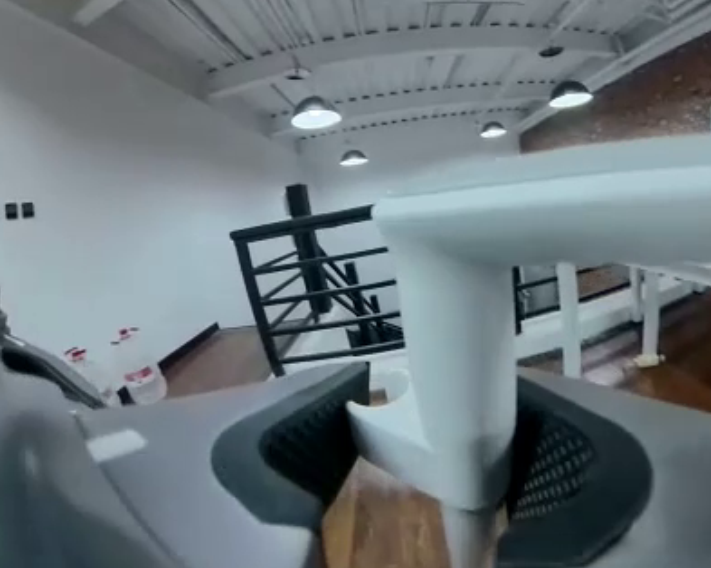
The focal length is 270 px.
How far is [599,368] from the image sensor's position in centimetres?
101.5

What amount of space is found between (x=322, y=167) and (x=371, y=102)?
2.060 m

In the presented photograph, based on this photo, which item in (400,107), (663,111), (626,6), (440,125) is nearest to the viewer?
(626,6)

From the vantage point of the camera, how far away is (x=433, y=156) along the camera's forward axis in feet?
18.334

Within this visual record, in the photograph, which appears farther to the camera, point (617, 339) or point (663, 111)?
point (663, 111)

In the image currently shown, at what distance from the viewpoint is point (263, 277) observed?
413.4 centimetres

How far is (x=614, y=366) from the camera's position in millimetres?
970

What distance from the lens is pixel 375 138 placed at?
563.0cm

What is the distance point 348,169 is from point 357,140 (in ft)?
2.305

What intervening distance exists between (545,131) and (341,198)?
4.894m

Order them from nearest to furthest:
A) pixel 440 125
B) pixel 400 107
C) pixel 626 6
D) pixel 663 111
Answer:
pixel 626 6 → pixel 663 111 → pixel 400 107 → pixel 440 125

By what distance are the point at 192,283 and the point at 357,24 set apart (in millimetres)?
3236

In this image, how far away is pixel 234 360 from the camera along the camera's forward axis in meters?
2.320

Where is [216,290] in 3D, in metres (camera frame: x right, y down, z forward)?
(-1.619, 0.107, 3.206)

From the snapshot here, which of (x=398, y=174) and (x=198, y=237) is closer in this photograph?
(x=198, y=237)

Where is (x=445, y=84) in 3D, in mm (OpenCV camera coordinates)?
(1427, -3477, 3763)

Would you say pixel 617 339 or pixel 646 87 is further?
pixel 646 87

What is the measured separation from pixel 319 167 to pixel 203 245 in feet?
12.300

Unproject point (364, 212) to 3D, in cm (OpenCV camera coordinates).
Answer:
(3.8, -35.6, 135.1)

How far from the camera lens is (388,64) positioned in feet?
10.066

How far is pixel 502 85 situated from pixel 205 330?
18.677 ft

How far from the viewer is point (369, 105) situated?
4.256m

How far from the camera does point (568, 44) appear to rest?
1.884 metres
